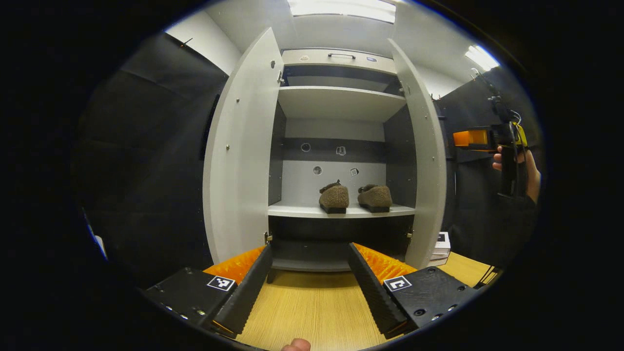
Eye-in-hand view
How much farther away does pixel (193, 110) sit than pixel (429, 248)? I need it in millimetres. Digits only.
418
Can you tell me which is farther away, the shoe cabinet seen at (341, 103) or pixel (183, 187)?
pixel (183, 187)
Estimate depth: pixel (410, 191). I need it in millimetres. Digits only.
452
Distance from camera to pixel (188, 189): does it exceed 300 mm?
Yes
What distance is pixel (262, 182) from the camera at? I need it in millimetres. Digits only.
400
